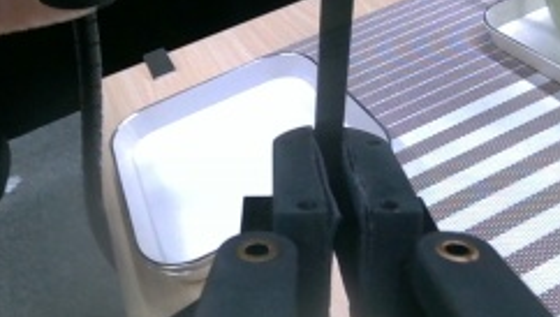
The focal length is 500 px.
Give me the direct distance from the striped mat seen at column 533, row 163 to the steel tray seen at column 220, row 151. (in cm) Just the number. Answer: 19.0
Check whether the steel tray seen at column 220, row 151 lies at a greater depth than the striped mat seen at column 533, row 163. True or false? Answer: True.
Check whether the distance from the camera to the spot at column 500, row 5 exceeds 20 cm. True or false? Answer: True.
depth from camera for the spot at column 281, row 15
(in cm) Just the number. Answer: 47.4
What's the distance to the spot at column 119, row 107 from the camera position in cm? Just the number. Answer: 41.6
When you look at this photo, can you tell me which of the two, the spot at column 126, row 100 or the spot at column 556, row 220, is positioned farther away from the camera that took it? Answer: spot at column 126, row 100
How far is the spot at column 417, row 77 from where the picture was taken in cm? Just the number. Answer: 35.8
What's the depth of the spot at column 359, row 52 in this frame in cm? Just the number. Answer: 39.6
